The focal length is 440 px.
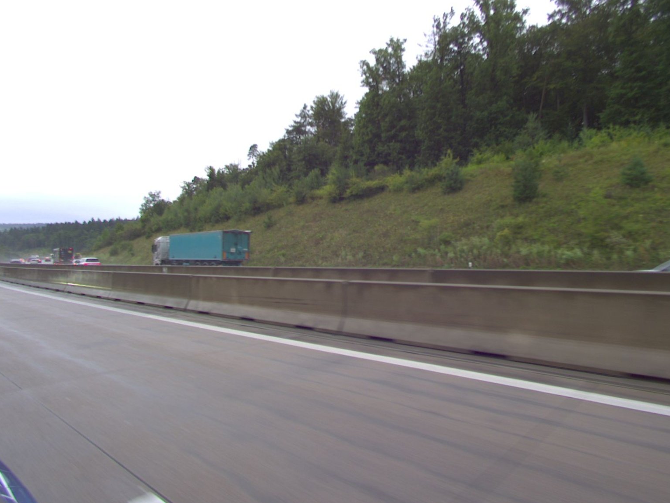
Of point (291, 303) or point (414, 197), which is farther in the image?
point (414, 197)

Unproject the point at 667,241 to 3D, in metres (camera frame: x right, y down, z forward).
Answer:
(18.75, -0.55, 24.34)

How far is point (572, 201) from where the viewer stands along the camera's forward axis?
31559 mm

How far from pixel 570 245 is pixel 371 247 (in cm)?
1671

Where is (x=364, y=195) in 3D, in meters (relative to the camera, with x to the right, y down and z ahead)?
(3.44, -6.38, 51.03)

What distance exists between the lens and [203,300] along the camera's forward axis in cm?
1204

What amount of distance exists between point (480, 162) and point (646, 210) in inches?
1058

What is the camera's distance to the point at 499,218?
34.2 meters

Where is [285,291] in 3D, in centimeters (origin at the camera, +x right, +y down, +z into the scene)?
(-110, 87, 972)

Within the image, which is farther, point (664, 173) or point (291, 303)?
point (664, 173)

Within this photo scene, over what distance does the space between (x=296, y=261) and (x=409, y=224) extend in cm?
1255

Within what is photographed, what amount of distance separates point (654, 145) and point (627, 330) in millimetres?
37735

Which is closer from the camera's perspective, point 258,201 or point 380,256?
point 380,256

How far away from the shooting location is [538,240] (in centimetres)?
2965

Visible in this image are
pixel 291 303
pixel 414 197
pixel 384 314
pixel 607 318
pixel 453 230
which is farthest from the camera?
pixel 414 197

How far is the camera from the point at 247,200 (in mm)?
66925

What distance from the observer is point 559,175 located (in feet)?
116

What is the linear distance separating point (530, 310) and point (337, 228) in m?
41.6

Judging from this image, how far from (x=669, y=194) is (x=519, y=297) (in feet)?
94.0

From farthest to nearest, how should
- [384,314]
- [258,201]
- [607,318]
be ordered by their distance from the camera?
[258,201] → [384,314] → [607,318]

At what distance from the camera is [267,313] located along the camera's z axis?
32.8 ft

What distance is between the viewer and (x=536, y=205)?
109ft

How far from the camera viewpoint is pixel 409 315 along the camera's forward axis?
24.5ft
